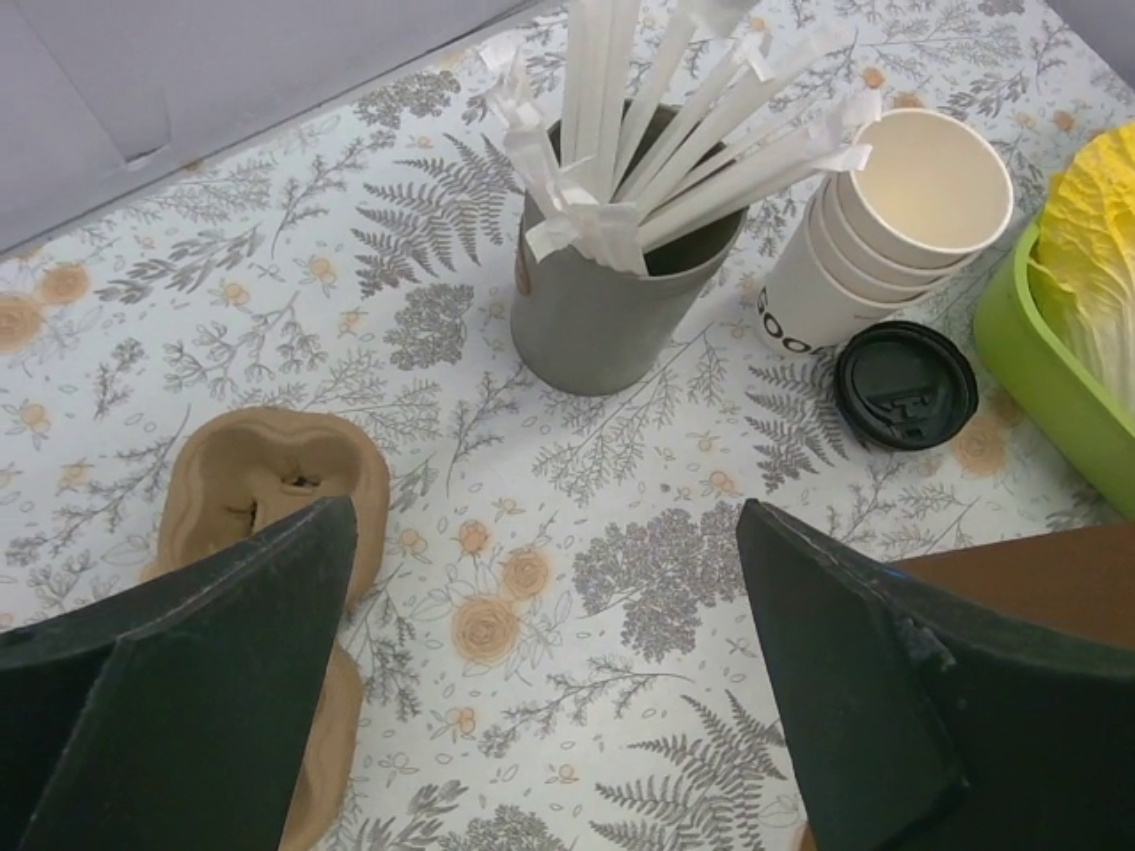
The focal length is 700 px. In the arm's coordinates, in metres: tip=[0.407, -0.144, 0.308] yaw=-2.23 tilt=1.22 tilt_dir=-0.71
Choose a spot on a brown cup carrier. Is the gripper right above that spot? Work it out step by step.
Brown cup carrier: at (268, 506)
Going straight down, the gripper lands at: (487, 617)
Gap right in the image: about -0.125 m
Gap up in the image: about 0.055 m
Image right, in the arm's axes = (cos(yaw), sin(yaw)) = (cos(-2.23), sin(-2.23)) = (-0.612, -0.790)
Image up, in the arm's axes = (-sin(yaw), cos(yaw)) = (0.790, -0.612)
Move = gap right * image right + gap up * image up = -0.125 * (-0.612, -0.790) + 0.055 * (0.790, -0.612) = (0.120, 0.065) m
New position = tip + move = (0.407, -0.144) + (0.120, 0.065) = (0.527, -0.079) m
Length of the move = sqrt(0.120^2 + 0.065^2) = 0.136 m
Lined up (within 0.02 m)? 0.136 >= 0.02, so no
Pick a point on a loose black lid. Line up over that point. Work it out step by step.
Loose black lid: at (905, 383)
Going straight down, the gripper lands at: (487, 617)
Gap right in the image: about 0.280 m
Gap up in the image: about 0.158 m
Image right, in the arm's axes = (cos(yaw), sin(yaw)) = (cos(-2.23), sin(-2.23)) = (-0.612, -0.790)
Image up, in the arm's axes = (-sin(yaw), cos(yaw)) = (0.790, -0.612)
Move = gap right * image right + gap up * image up = 0.280 * (-0.612, -0.790) + 0.158 * (0.790, -0.612) = (-0.047, -0.318) m
New position = tip + move = (0.407, -0.144) + (-0.047, -0.318) = (0.360, -0.462) m
Length of the move = sqrt((-0.047)^2 + (-0.318)^2) = 0.321 m
Lined up before the move (within 0.02 m)? 0.321 >= 0.02, so no
